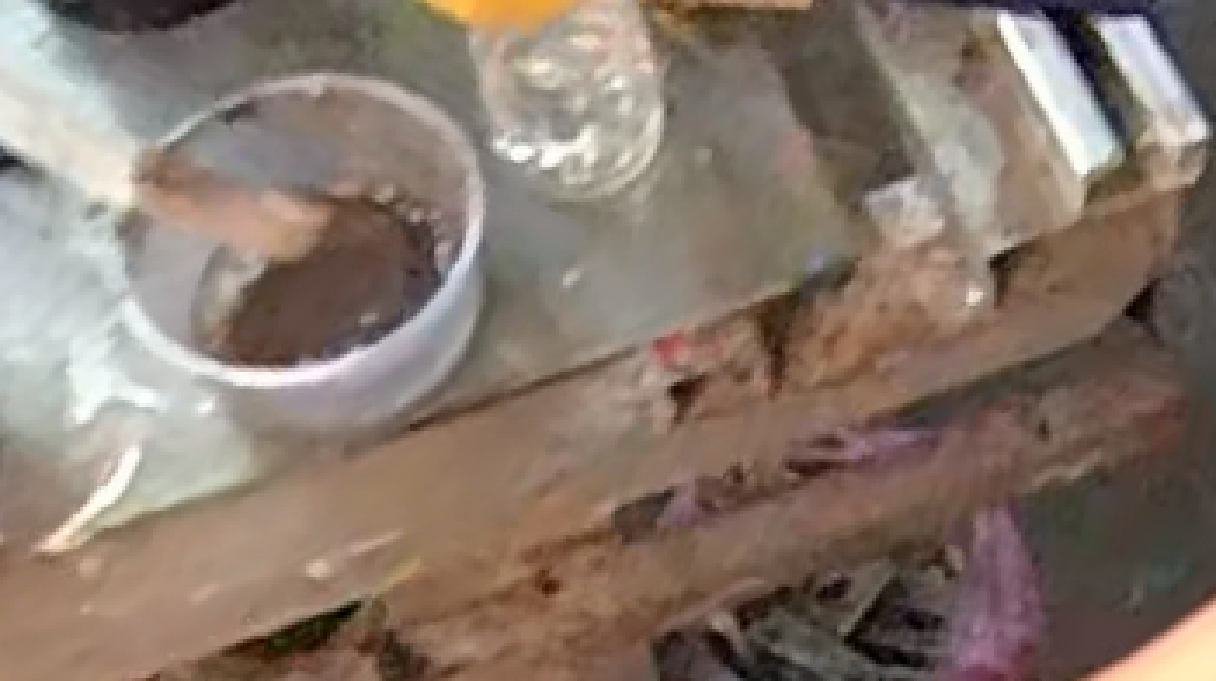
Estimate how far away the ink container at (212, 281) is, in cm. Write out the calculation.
Endpoints: (121, 254), (485, 254)
Actual size ≈ 12.5 cm
Apparent size = 485 − 121 = 364 px
Focal length ≈ 2070 px
Distance from the camera = focal length × actual size / apparent size = 2070 × 12.5 / 364 = 71.1 cm
